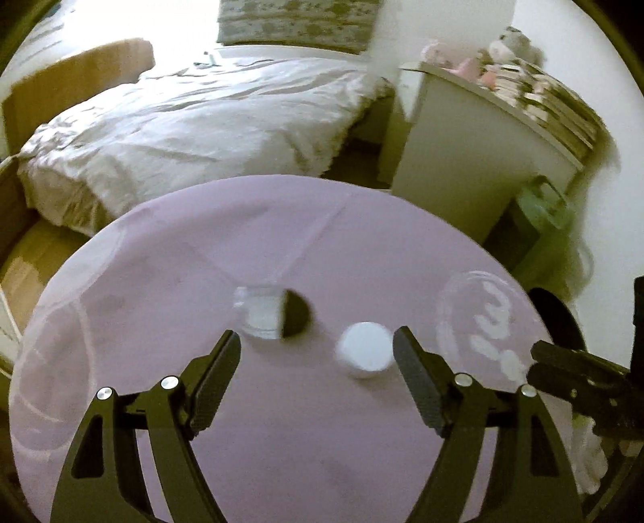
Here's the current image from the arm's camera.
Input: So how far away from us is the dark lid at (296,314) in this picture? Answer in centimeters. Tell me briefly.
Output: 16 centimeters, roughly.
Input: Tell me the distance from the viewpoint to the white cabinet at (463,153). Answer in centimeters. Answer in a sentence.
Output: The depth is 53 centimeters.
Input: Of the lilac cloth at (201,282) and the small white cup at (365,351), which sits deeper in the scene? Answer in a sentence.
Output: The lilac cloth is deeper.
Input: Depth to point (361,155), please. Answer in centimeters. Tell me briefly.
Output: Approximately 161 centimeters.
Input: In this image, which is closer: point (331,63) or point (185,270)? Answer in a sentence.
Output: Point (185,270) is nearer the lens.
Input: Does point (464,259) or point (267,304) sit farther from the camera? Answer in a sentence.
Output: Point (464,259) is deeper.
